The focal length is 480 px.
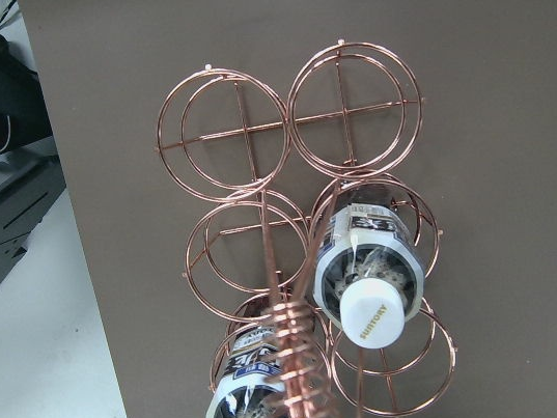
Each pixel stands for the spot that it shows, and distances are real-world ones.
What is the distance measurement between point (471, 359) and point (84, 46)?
0.455 meters

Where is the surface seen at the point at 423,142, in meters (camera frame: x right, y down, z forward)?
(0.128, -0.059, 0.421)

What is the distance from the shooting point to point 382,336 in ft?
0.836

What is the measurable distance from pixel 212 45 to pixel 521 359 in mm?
406

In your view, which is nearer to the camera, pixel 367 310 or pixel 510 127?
pixel 367 310

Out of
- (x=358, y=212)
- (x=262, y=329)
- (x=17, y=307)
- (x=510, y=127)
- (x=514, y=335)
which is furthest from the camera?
(x=17, y=307)

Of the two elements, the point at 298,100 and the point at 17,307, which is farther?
the point at 17,307

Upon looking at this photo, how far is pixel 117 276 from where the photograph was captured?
463mm

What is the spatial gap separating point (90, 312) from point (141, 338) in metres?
0.132

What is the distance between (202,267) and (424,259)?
0.206 meters

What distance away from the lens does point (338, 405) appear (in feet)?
1.552

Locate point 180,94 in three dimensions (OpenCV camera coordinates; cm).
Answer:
(-8.6, -10.1, 42.9)

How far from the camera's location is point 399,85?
1.352 ft

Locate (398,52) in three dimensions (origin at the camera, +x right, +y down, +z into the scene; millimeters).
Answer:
(103, -134, 409)

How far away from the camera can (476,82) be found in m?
0.409

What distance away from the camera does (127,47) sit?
424mm

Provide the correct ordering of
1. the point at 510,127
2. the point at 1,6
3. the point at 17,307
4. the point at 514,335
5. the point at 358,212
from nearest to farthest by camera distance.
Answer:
the point at 358,212, the point at 510,127, the point at 514,335, the point at 1,6, the point at 17,307

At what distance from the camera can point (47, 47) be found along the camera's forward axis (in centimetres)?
42.8

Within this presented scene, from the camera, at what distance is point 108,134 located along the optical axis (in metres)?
0.439

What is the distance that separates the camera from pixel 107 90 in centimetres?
43.2

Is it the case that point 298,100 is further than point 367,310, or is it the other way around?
point 298,100

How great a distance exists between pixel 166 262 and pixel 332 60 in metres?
0.239

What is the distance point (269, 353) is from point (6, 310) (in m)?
0.409
